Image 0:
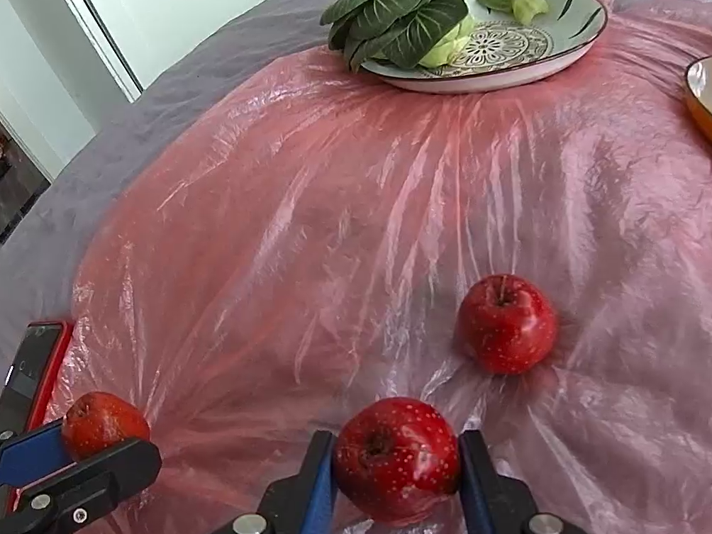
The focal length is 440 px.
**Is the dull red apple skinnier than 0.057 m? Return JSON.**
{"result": true}

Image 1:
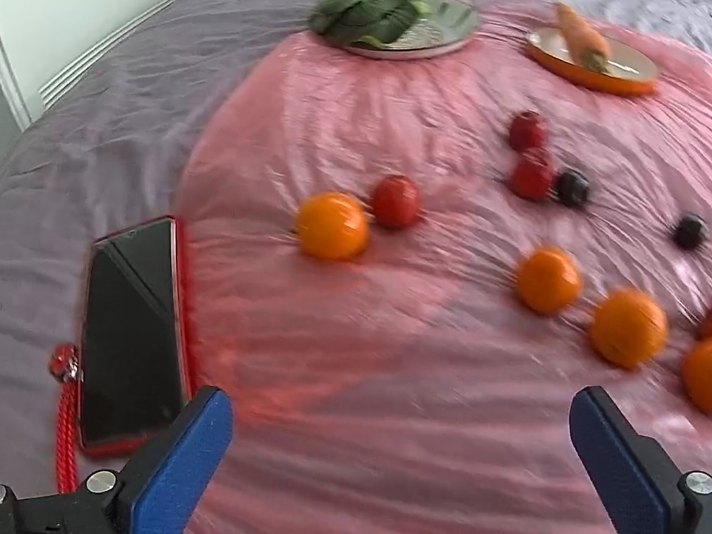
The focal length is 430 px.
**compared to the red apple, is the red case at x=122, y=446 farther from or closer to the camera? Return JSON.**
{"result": "closer"}

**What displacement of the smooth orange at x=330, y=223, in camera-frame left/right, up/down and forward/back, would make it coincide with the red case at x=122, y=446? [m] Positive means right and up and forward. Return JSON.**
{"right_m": -0.104, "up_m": -0.116, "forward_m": -0.064}

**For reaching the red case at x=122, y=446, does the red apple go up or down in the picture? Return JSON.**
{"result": "down"}

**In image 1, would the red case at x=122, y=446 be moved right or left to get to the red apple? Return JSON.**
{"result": "right"}

